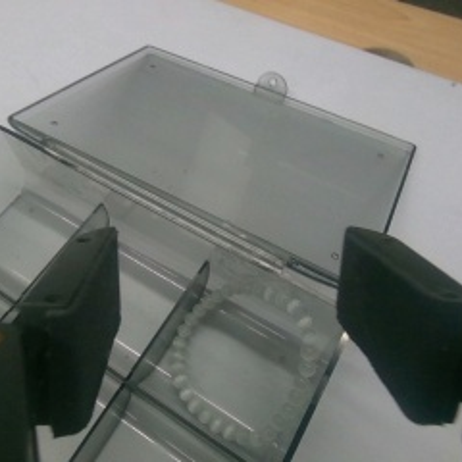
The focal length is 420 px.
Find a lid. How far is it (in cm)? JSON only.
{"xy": [276, 174], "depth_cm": 23.1}
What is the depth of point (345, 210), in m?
0.22
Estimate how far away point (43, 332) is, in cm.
6.7
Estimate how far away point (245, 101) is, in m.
0.26
